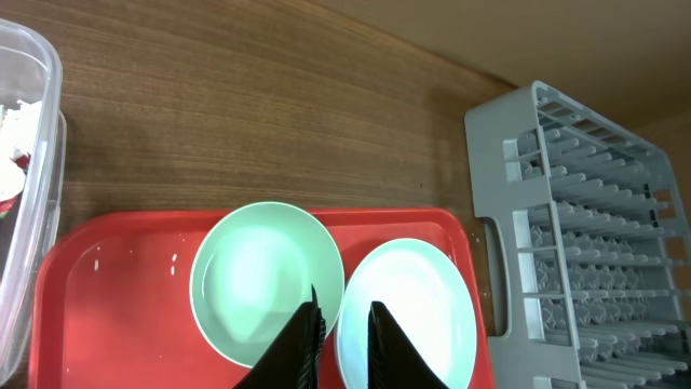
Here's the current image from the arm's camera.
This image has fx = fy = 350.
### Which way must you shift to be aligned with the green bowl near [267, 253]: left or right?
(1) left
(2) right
1

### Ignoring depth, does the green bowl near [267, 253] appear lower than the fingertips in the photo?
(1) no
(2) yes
1

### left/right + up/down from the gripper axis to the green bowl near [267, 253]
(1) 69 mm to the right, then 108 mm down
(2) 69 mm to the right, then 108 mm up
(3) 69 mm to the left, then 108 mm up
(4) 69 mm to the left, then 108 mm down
4

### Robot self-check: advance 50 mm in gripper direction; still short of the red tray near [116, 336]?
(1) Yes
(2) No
1

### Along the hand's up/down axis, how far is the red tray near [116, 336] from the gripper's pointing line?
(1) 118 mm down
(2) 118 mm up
1

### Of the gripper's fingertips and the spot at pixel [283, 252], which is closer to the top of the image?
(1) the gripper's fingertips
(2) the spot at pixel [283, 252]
2

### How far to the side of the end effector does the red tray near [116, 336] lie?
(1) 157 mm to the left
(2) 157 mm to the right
1

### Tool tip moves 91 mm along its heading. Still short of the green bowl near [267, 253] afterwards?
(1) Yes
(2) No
1

